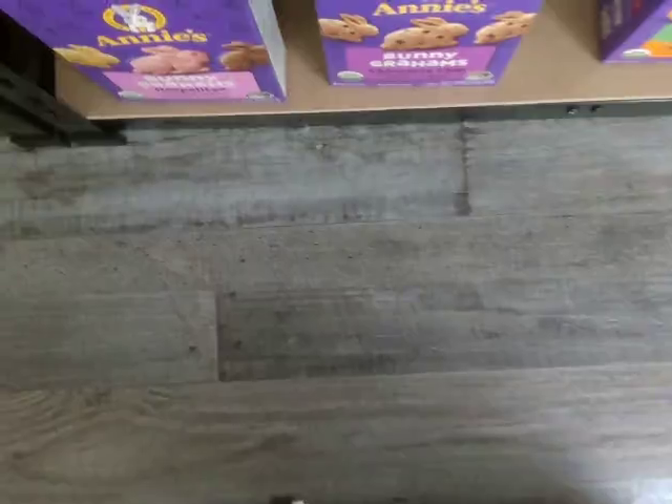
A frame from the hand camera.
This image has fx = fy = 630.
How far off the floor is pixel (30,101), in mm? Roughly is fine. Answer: Its height is 124 mm.
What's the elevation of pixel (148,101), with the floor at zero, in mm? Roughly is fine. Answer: Its height is 84 mm.
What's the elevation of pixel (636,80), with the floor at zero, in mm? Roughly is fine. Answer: Its height is 67 mm.
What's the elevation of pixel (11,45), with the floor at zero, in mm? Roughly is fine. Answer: It's 138 mm up.
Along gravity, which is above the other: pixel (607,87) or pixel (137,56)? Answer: Pixel (137,56) is higher.
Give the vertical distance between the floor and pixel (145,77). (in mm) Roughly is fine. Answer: Its height is 150 mm.
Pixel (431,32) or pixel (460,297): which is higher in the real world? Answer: It's pixel (431,32).
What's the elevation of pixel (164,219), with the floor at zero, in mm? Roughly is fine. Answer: Its height is 0 mm.
